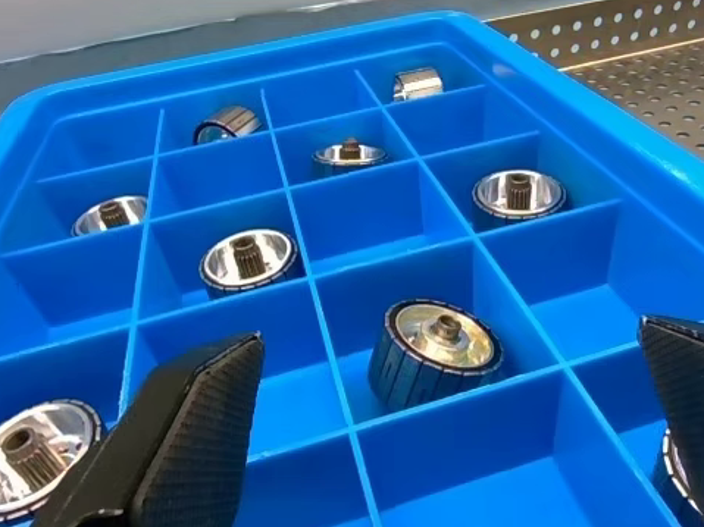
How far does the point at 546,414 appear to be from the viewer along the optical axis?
0.139 metres

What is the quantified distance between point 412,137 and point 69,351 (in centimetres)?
16.9

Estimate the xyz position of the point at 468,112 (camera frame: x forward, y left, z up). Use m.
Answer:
(0.266, -0.054, 0.070)

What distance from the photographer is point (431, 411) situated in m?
0.129

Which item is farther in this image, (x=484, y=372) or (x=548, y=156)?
(x=548, y=156)

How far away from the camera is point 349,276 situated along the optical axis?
0.172 meters

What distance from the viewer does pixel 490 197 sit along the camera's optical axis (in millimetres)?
211

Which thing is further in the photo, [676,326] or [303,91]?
[303,91]

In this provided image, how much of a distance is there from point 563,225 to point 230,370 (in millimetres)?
127

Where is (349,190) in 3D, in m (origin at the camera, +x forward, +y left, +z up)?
(0.218, 0.000, 0.027)

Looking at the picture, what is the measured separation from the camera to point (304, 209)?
0.713ft

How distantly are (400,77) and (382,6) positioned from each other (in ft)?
0.898

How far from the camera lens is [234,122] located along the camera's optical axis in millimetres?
271

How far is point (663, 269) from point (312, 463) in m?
0.115

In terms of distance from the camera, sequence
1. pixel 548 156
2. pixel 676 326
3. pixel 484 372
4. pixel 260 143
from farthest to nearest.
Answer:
1. pixel 260 143
2. pixel 548 156
3. pixel 484 372
4. pixel 676 326

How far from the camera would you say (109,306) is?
0.218 metres

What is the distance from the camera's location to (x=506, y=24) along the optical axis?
14.18 inches

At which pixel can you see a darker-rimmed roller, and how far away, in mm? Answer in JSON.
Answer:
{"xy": [434, 351], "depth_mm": 154}
